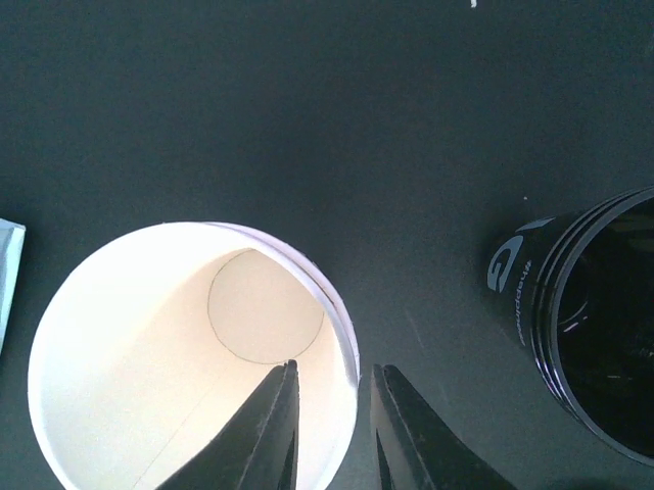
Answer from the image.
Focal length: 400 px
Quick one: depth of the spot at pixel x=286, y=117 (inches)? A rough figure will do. 9 in
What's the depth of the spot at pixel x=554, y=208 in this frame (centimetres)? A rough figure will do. 22 cm
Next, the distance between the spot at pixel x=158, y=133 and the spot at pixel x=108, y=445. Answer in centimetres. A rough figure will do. 17 cm
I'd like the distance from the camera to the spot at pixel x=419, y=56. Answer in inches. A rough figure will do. 9 in
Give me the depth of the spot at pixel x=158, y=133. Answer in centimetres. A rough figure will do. 23 cm
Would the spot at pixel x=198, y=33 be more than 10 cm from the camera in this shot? yep
